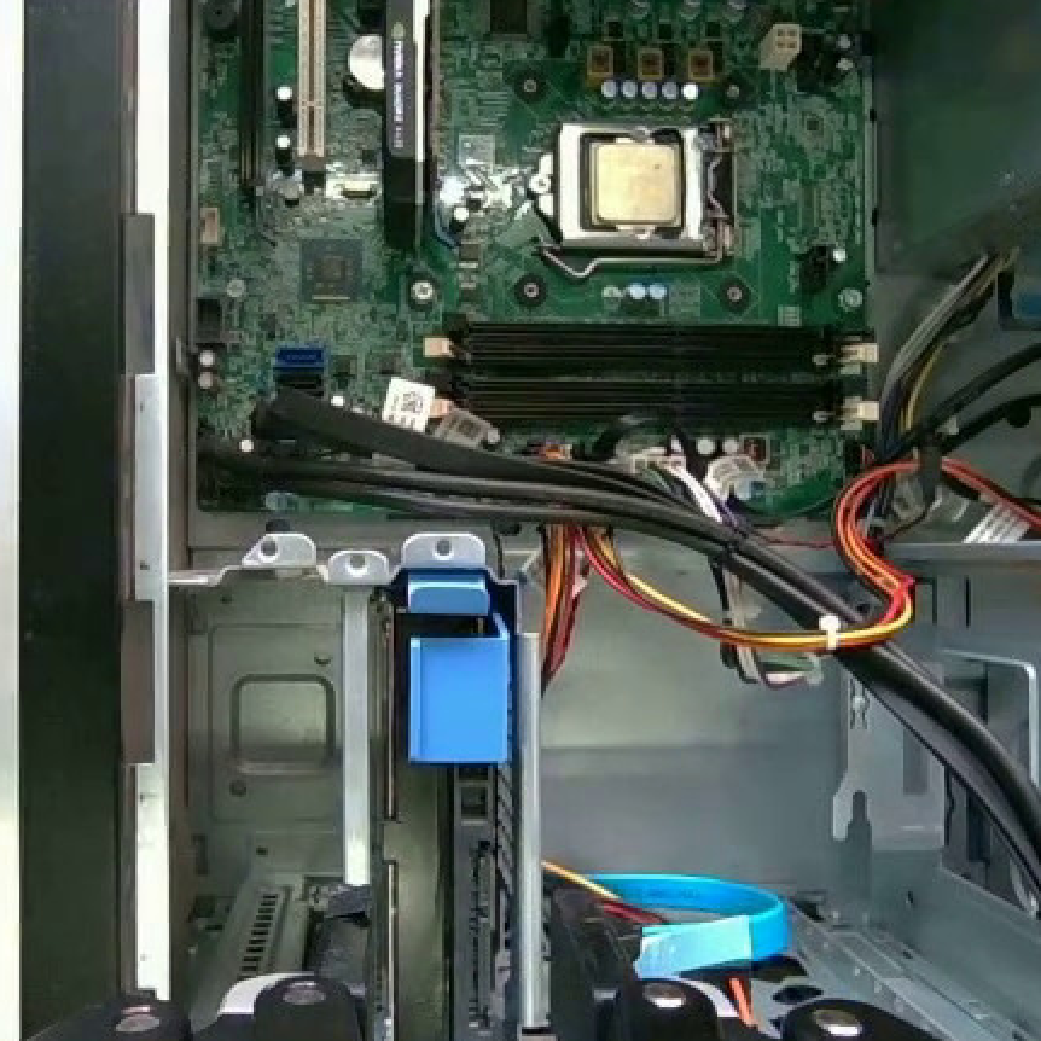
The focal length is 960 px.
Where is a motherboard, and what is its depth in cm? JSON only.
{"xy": [525, 199], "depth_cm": 34.3}
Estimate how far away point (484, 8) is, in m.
0.343
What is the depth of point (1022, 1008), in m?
0.270
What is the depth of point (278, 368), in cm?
33.2
